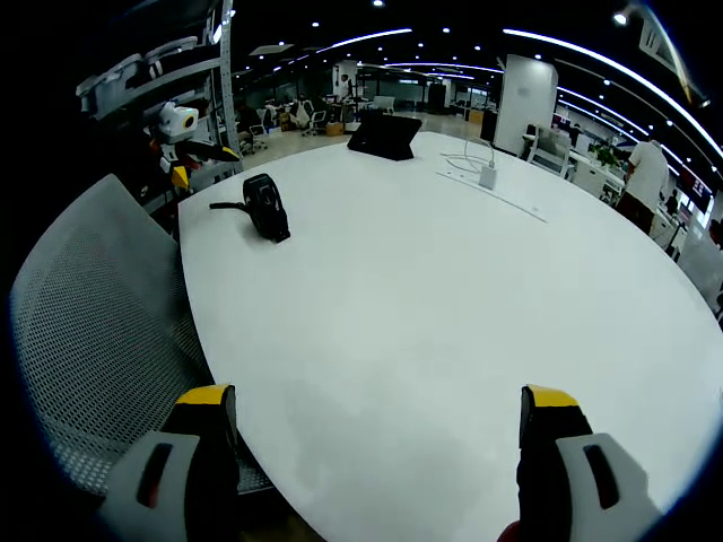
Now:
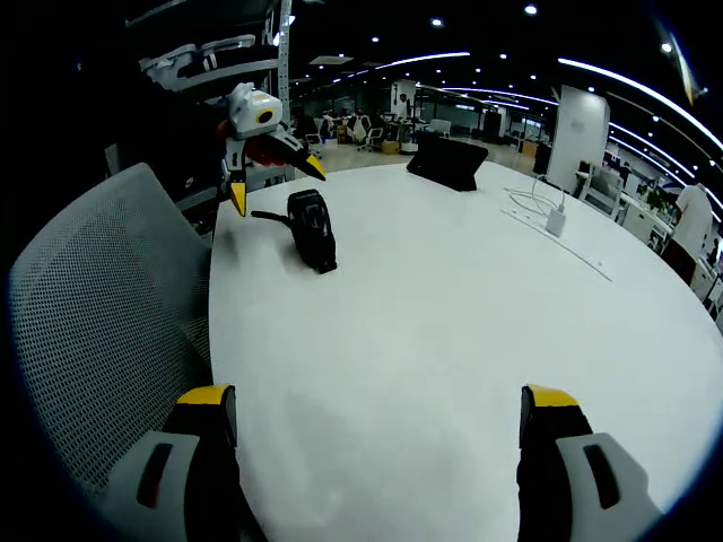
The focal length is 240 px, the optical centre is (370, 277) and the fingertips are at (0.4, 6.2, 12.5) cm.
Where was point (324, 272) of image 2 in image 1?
[280, 241]
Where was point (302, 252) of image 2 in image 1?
[259, 227]
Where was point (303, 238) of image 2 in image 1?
[259, 215]
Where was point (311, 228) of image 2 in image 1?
[264, 205]
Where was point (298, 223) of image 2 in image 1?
[254, 202]
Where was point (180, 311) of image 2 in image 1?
[163, 313]
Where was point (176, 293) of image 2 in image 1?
[158, 296]
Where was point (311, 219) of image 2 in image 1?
[264, 198]
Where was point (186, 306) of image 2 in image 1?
[169, 308]
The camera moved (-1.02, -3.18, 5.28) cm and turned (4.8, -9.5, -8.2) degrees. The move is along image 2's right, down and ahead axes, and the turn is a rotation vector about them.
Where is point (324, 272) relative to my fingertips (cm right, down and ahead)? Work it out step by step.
Same point in image 1: (280, 241)
Lens distortion: too large to triangulate
Depth: about 29.7 cm
Right of the camera = (x - centre x) * depth / focal length = (324 - 370) * 29.7 / 240 = -5.7 cm
Down from the camera = (y - centre y) * depth / focal length = (272 - 277) * 29.7 / 240 = -0.6 cm
From the fingertips = (right, down, depth) - fingertips = (-5.7, -0.6, 29.7) - (0.4, 6.2, 12.5) = (-6.1, -6.8, 17.2) cm
Would closing now pinch that exact spot? no
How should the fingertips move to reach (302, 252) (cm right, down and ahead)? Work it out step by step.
Same point in image 1: (259, 227)
Lens distortion: too large to triangulate
Depth: about 30.4 cm
Right of the camera: about -9.0 cm
Down from the camera: about -3.3 cm
From the fingertips = (right, down, depth) - fingertips = (-9.0, -3.3, 30.4) - (0.4, 6.2, 12.5) = (-9.4, -9.5, 17.9) cm
Would closing now pinch that exact spot? no
